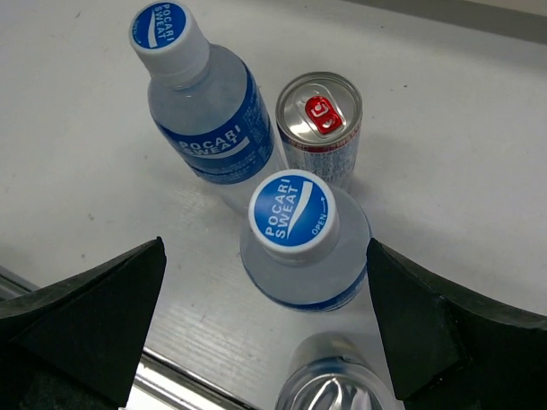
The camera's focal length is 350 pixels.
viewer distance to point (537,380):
54 millimetres
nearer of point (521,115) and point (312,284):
point (312,284)
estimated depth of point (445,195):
312 millimetres
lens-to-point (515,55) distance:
341 millimetres
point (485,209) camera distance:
302 millimetres
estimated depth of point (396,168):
327 millimetres
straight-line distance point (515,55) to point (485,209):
165 millimetres
